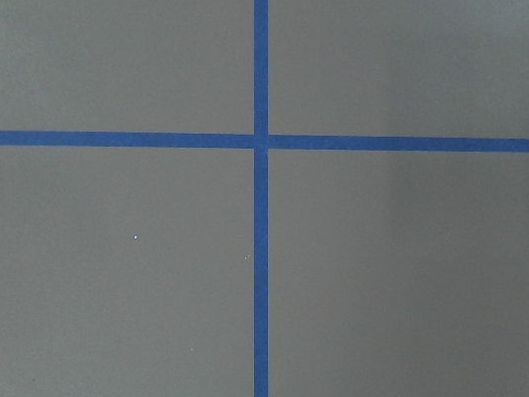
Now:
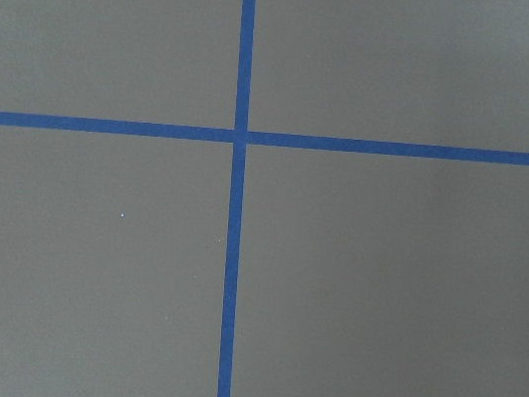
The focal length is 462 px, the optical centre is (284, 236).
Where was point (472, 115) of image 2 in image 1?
[483, 158]
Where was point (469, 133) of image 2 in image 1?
[483, 177]
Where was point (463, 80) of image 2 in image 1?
[468, 124]
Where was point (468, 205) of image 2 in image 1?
[493, 253]
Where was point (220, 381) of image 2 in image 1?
out of view
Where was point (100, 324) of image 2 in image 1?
out of view
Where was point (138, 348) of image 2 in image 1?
out of view
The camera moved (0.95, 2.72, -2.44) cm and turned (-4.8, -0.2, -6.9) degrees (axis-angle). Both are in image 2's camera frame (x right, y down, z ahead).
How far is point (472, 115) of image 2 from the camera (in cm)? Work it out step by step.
In image 1: (483, 158)
Lens distortion: small
With the camera's turn undone = (483, 158) rotated by (4.8, 0.2, 6.9) degrees = (498, 143)
Shift in y = 143 − 115 = 28 px
Pixels from centre = 143 − 236 = -93 px
Depth = (focal length × move down − pixels from centre × move ahead) ÷ shift = (462 × 2.72 − (-93) × (-2.44)) ÷ 28 = (1256.64 − 226.92) ÷ 28 = 1029.72 ÷ 28 = 36.8 cm
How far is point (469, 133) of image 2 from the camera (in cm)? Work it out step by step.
In image 1: (483, 177)
Lens distortion: small
With the camera's turn undone = (483, 177) rotated by (4.8, 0.2, 6.9) degrees = (495, 162)
Shift in y = 162 − 133 = 29 px
Pixels from centre = 162 − 236 = -74 px
Depth = (focal length × move down − pixels from centre × move ahead) ÷ shift = (462 × 2.72 − (-74) × (-2.44)) ÷ 29 = (1256.64 − 180.56) ÷ 29 = 1076.08 ÷ 29 = 37.1 cm
